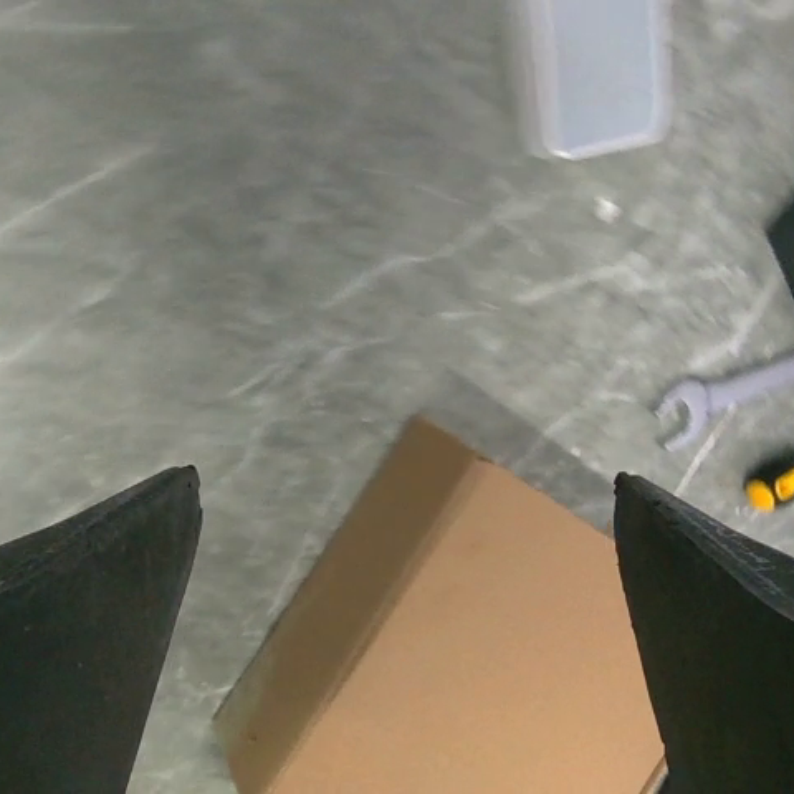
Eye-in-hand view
left or right of the gripper, the screwdriver?
Right.
Should the end effector go left or right so it's aligned with the box at pixel (442,679)?
Right for the box at pixel (442,679).
1 cm forward along the gripper axis — would that still leave it short of the box at pixel (442,679)?
Yes
What's the range from the camera to the screwdriver? Round it.
49 cm, roughly.
